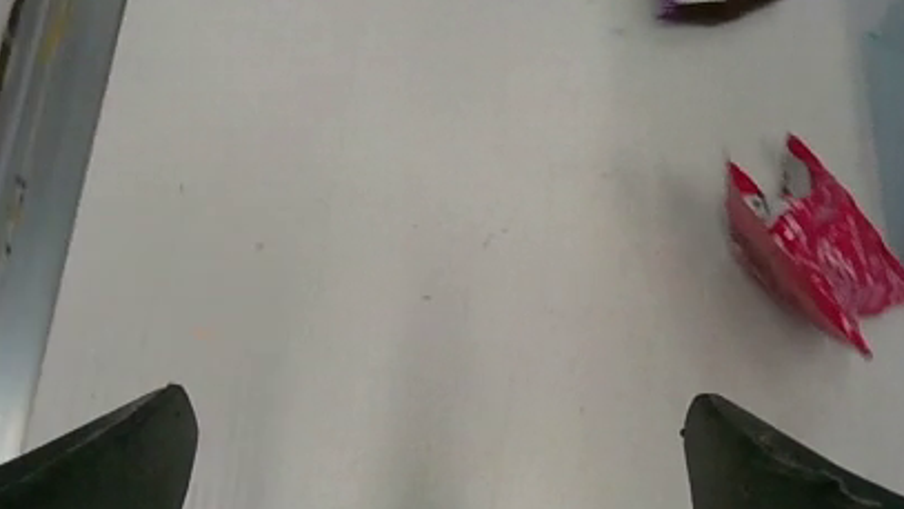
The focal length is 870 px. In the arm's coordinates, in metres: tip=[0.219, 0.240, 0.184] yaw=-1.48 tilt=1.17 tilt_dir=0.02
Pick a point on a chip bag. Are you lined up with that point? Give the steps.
Chip bag: at (807, 238)
Where the gripper would land if lowered vertically: (384, 493)
Gap right in the image ≈ 0.149 m
Gap up in the image ≈ 0.091 m
Image right, in the arm's axes = (cos(yaw), sin(yaw)) = (cos(-1.48), sin(-1.48)) = (0.091, -0.996)
Image up, in the arm's axes = (-sin(yaw), cos(yaw)) = (0.996, 0.091)
Move = gap right × image right + gap up × image up = 0.149 × (0.091, -0.996) + 0.091 × (0.996, 0.091) = (0.104, -0.140) m
Goal = tip + move = (0.219, 0.240) + (0.104, -0.140) = (0.323, 0.100) m
Distance to move = √(0.104² + (-0.140)²) = 0.174 m
Lined up (within 0.02 m)? 0.174 ≥ 0.02, so no
